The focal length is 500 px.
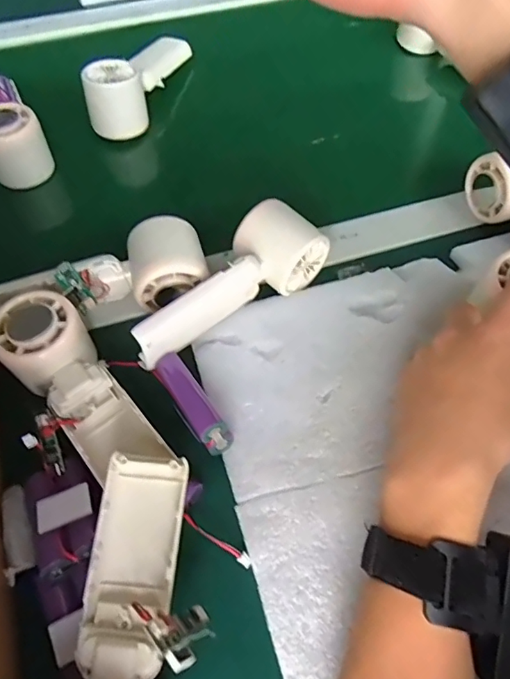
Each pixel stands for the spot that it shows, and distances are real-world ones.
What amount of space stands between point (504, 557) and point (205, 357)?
21.6cm

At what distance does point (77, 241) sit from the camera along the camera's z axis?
0.519m

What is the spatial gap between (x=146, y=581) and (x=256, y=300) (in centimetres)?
20.4

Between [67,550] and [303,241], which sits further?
[303,241]

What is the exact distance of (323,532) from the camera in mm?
295

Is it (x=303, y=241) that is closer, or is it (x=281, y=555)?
(x=281, y=555)

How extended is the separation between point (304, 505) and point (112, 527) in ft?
0.367

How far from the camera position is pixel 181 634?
0.775 feet

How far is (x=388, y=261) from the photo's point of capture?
415 millimetres

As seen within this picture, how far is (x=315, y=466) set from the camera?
1.037 ft

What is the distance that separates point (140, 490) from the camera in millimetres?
276

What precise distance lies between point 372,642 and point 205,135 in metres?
0.570

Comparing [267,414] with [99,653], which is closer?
[99,653]

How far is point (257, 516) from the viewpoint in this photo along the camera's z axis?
300mm

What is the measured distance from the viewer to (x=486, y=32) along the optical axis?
21.2 cm

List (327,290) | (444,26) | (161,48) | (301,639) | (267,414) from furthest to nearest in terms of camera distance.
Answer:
1. (161,48)
2. (327,290)
3. (267,414)
4. (301,639)
5. (444,26)

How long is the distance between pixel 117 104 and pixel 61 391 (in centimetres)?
29.7

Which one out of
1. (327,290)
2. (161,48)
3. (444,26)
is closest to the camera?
(444,26)

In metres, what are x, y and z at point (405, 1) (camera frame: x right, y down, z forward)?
(0.065, -0.145, 0.215)

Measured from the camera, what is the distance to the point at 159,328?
32.0 centimetres

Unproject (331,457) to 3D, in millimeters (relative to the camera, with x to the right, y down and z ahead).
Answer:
(49, 75, 319)

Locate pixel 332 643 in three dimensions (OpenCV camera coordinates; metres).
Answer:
(0.042, 0.164, 0.270)

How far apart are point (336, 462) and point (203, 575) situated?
104 millimetres
